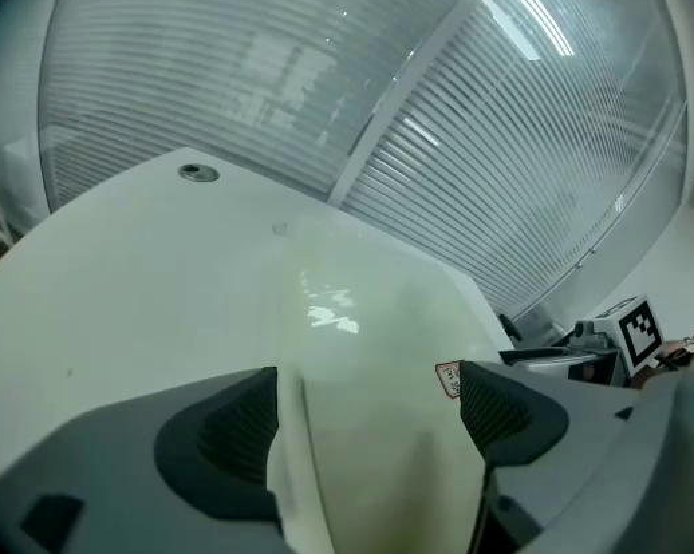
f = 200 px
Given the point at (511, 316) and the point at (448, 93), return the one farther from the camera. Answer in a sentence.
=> As for the point at (511, 316) and the point at (448, 93), the farther away is the point at (511, 316).
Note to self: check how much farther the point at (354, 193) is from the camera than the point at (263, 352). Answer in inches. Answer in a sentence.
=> Subtracting the depth of the point at (263, 352) from that of the point at (354, 193) gives 11.7 in.
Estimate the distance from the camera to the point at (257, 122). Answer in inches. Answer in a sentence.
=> Along the camera's viewing axis, the point at (257, 122) is 13.0 in out.
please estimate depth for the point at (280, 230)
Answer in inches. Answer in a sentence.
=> In this image, the depth of the point at (280, 230) is roughly 10.6 in.
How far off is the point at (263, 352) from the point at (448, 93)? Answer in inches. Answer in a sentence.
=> The estimated distance from the point at (263, 352) to the point at (448, 93) is 20.7 in.
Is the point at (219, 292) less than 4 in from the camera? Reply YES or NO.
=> NO.
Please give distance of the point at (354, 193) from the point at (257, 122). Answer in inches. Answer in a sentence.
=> The estimated distance from the point at (257, 122) to the point at (354, 193) is 10.1 in.
